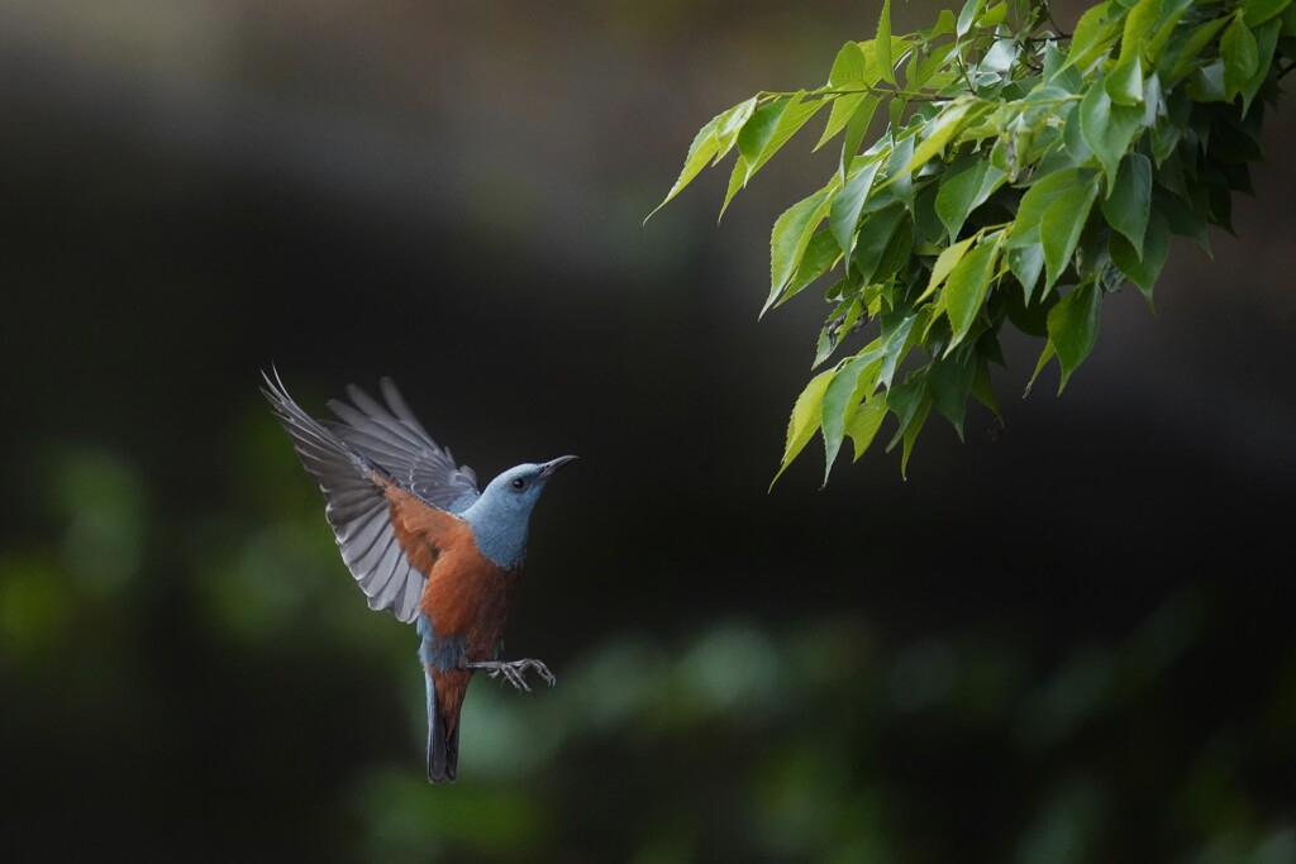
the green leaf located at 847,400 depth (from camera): 98.8 centimeters
